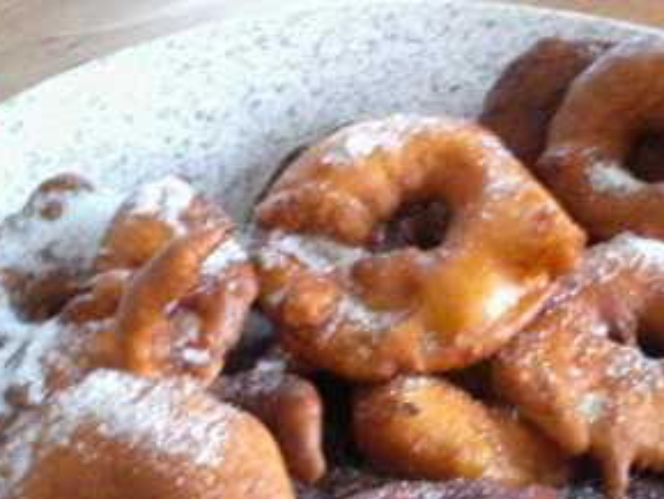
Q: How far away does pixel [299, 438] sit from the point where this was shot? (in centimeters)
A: 42.9 centimeters
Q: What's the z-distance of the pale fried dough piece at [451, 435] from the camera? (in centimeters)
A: 44.3 centimeters
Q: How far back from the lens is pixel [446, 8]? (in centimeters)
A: 55.6 centimeters
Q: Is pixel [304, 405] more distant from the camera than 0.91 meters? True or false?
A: false
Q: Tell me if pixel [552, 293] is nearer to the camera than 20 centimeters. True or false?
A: false
